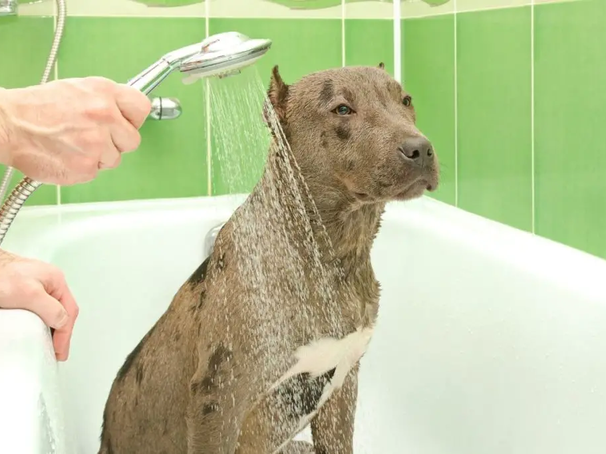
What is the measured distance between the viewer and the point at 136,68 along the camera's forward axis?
237 centimetres

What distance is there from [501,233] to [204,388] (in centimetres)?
93

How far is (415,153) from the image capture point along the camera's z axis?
131cm

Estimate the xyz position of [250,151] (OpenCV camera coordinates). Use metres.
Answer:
(-0.11, -0.16, 1.66)

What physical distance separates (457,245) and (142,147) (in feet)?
3.44

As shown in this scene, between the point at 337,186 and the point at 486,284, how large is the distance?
19.9 inches

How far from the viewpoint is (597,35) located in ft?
5.20

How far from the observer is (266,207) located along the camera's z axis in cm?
144

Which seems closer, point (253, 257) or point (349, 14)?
point (253, 257)

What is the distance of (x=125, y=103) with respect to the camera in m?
0.87

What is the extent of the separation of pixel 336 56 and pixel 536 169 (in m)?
0.88

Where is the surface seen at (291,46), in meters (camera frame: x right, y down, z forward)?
(-0.04, -0.58, 2.46)

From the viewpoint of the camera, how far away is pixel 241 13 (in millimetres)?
2431

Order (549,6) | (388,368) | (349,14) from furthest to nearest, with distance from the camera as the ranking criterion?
(349,14) → (388,368) → (549,6)

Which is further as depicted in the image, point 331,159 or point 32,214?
point 32,214

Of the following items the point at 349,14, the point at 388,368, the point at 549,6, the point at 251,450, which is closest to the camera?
the point at 251,450

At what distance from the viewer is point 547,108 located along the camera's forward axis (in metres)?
1.79

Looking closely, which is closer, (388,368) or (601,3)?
(601,3)

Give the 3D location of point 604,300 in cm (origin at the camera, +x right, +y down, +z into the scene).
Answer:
(54, 13, 139)

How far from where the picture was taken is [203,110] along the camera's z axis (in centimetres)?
243

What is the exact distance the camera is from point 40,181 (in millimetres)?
908

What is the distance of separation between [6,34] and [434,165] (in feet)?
4.22

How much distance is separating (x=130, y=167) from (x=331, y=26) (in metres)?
0.79
